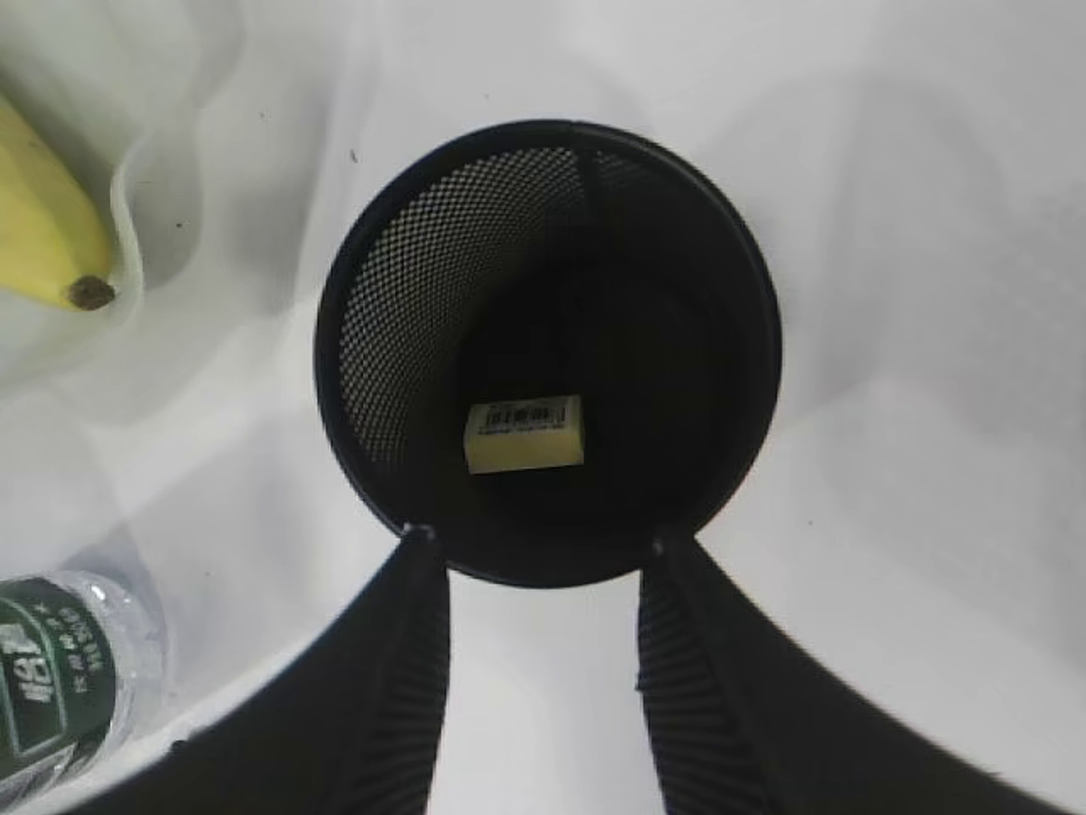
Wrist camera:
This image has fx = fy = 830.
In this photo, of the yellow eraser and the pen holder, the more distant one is the yellow eraser.
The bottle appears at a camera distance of 211 millimeters.
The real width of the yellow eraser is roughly 32 millimeters.
